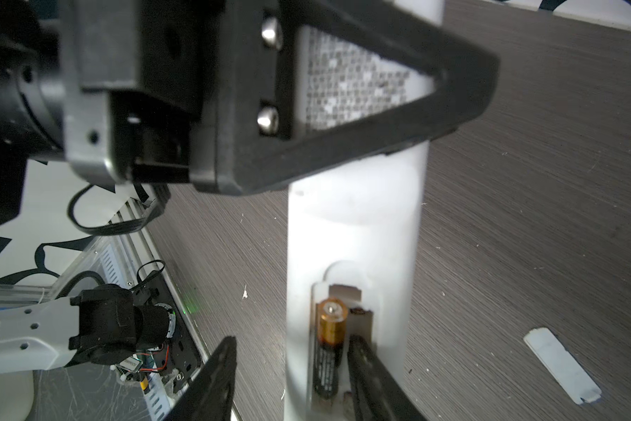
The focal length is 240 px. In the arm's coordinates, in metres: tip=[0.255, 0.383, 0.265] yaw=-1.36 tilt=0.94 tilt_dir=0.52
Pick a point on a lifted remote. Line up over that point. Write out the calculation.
Lifted remote: pixel (355, 225)
Going straight down, the gripper lands at: (292, 348)
Gap right in the picture: about 0.031 m
Gap up in the picture: about 0.037 m
Picture right, in the arm's axes = (cos(yaw), sin(yaw)) = (cos(-1.36), sin(-1.36)) = (0.209, -0.978)
Picture up, in the arm's axes = (-sin(yaw), cos(yaw)) = (0.978, 0.209)
Move = gap right * picture right + gap up * picture up = 0.031 * (0.209, -0.978) + 0.037 * (0.978, 0.209) = (0.043, -0.023) m
Target = tip + move = (0.255, 0.383) + (0.043, -0.023) = (0.298, 0.360) m
Length of the move = sqrt(0.043^2 + (-0.023)^2) = 0.049 m
Lined up before the move (within 0.02 m)? 0.049 >= 0.02, so no
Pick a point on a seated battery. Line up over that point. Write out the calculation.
Seated battery: pixel (331, 350)
Going straight down, the gripper lands at: (292, 348)
Gap right in the picture: about 0.016 m
Gap up in the picture: about 0.000 m
Picture right, in the arm's axes = (cos(yaw), sin(yaw)) = (cos(-1.36), sin(-1.36)) = (0.209, -0.978)
Picture up, in the arm's axes = (-sin(yaw), cos(yaw)) = (0.978, 0.209)
Move = gap right * picture right + gap up * picture up = 0.016 * (0.209, -0.978) + 0.000 * (0.978, 0.209) = (0.003, -0.016) m
Target = tip + move = (0.255, 0.383) + (0.003, -0.016) = (0.258, 0.367) m
Length of the move = sqrt(0.003^2 + (-0.016)^2) = 0.016 m
Lined up before the move (within 0.02 m)? 0.016 < 0.02, so yes
